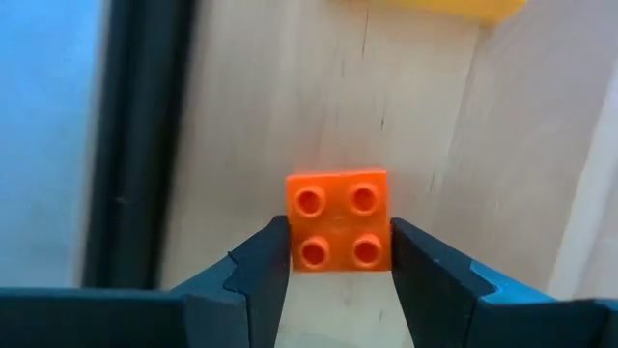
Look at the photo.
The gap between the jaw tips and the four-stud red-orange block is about 1.7 centimetres.
